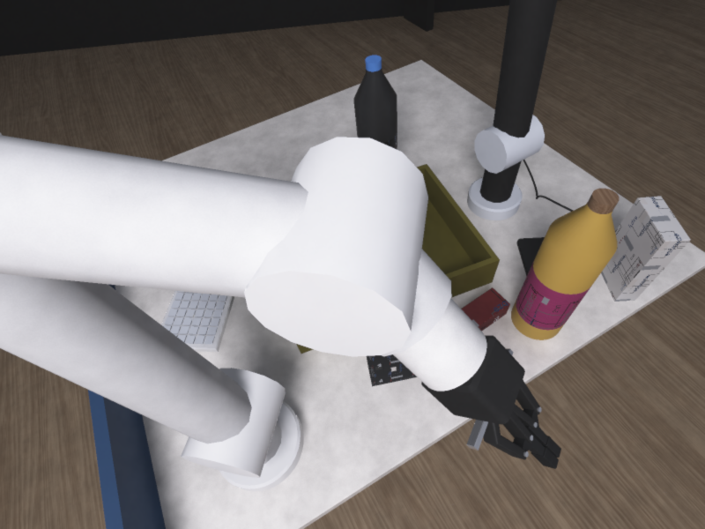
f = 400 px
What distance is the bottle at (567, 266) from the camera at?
21.5 inches.

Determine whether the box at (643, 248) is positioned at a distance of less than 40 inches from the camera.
yes

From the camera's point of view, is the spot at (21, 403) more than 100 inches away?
no

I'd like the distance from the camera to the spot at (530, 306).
25.9 inches or so.

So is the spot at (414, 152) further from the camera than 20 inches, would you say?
yes

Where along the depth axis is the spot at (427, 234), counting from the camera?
Estimated at 34.5 inches.

